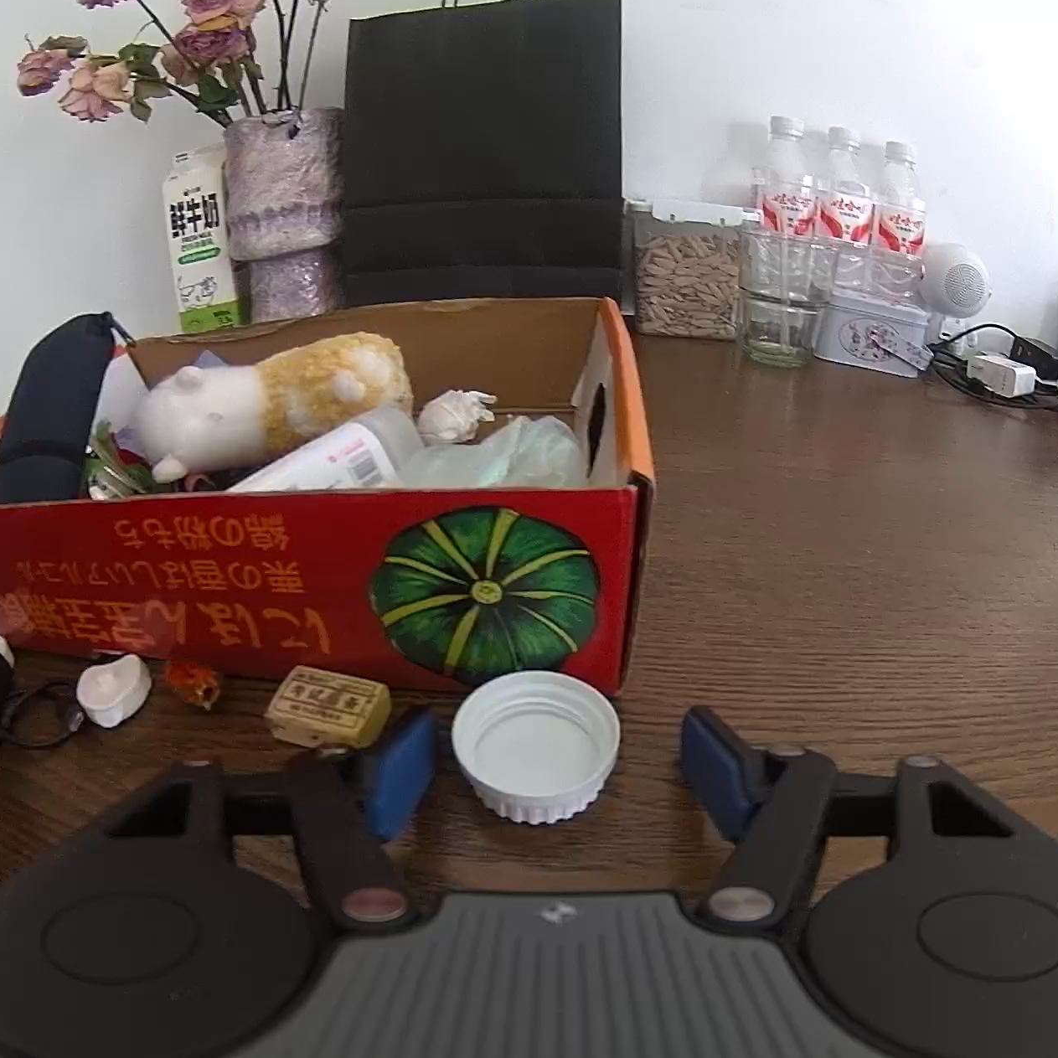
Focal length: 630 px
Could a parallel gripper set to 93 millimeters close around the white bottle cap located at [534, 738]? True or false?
True.
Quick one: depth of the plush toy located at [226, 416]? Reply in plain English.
It's 249 millimeters away.
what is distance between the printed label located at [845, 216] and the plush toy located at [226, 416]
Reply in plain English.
It comes to 564 millimeters.
